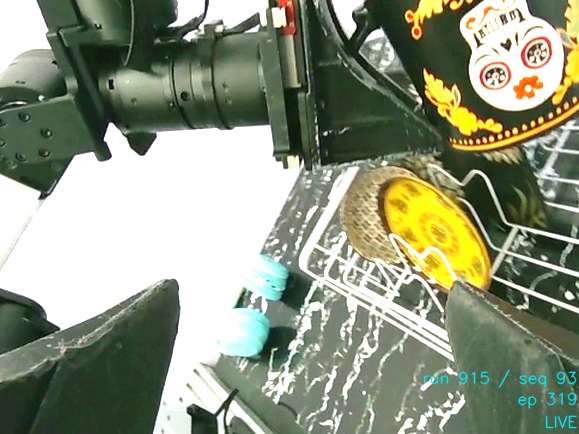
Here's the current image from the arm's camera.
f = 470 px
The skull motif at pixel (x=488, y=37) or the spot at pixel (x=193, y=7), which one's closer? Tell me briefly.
the skull motif at pixel (x=488, y=37)
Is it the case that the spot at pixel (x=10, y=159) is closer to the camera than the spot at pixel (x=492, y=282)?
Yes
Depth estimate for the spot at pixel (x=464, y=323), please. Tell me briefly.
Somewhere near 12.6 centimetres.
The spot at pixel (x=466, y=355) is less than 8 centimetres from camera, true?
No
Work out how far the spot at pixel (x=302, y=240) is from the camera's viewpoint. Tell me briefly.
Depth: 83.1 centimetres.
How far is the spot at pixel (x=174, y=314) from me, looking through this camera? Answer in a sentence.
That's 14.6 centimetres.
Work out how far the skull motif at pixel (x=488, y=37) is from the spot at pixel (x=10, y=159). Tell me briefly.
Best guess: 27.7 centimetres.
